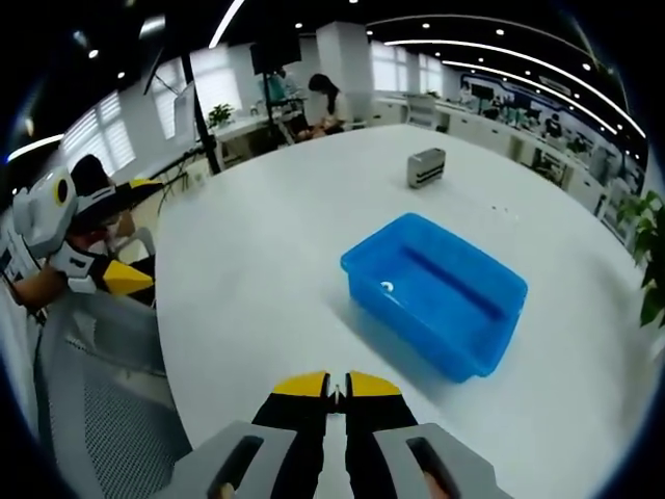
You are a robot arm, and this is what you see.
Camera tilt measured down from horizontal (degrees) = 42
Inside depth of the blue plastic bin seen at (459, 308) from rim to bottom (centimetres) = 5.2
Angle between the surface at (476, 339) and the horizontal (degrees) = 2
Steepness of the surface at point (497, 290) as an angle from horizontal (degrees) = 84
